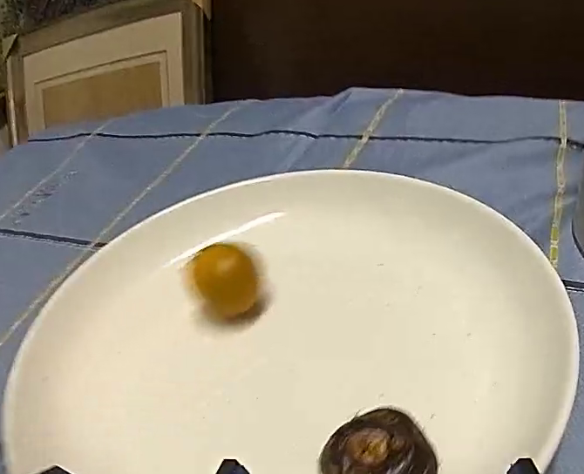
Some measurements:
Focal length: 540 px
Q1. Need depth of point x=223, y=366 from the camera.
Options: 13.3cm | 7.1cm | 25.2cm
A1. 25.2cm

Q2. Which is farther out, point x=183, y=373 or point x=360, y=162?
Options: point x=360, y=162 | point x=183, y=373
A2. point x=360, y=162

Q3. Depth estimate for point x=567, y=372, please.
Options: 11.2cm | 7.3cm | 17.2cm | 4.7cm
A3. 17.2cm

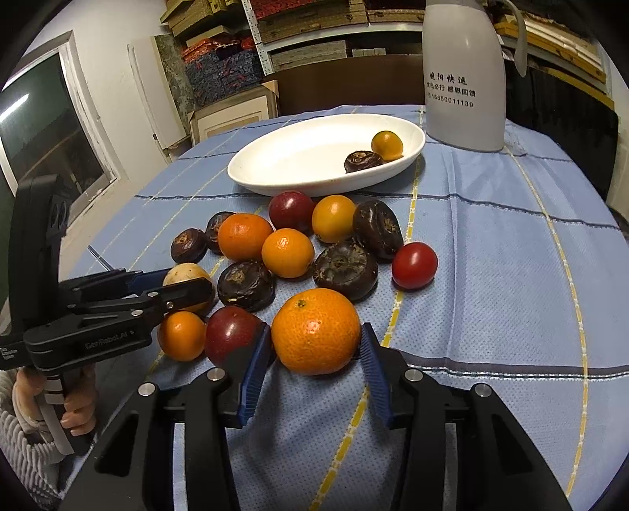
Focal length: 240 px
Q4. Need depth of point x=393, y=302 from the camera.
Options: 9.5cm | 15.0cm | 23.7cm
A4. 15.0cm

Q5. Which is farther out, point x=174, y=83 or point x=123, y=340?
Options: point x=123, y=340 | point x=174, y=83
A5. point x=174, y=83

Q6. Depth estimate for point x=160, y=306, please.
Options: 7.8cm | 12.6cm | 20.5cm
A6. 12.6cm

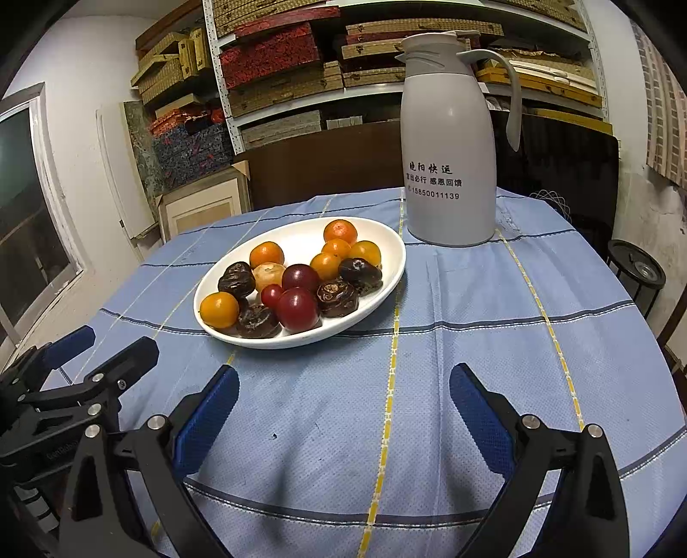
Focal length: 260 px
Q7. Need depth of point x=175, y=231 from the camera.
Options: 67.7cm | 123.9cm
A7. 123.9cm

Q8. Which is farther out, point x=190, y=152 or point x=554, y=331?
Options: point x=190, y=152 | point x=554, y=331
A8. point x=190, y=152

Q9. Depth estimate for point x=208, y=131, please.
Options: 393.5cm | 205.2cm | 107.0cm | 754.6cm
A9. 107.0cm

